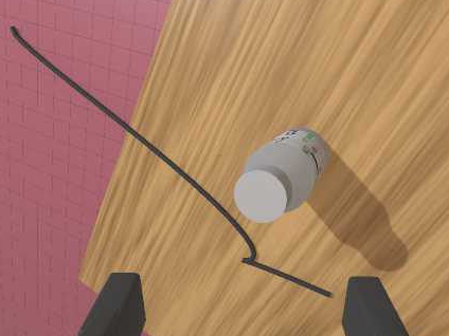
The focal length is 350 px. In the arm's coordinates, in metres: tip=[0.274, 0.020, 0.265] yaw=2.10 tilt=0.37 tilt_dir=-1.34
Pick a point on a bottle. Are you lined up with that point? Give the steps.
Bottle: pixel (281, 175)
Spot straight below the gripper: (328, 157)
Gap right in the picture ≈ -0.013 m
Gap up in the picture ≈ 0.013 m, after correcting for the viewing angle (in raw pixels, the point is below the landing spot)
Picture right, in the arm's axes = (cos(yaw), sin(yaw)) = (cos(2.10), sin(2.10)) = (-0.505, 0.863)
Picture up, in the arm's axes = (-sin(yaw), cos(yaw)) = (-0.863, -0.505)
Move = gap right × picture right + gap up × picture up = -0.013 × (-0.505, 0.863) + 0.013 × (-0.863, -0.505) = (-0.005, -0.018) m
Target = tip + move = (0.274, 0.020) + (-0.005, -0.018) = (0.269, 0.002) m
Length of the move = √((-0.005)² + (-0.018)²) = 0.019 m
Lined up (within 0.02 m)? 0.019 < 0.02, so yes
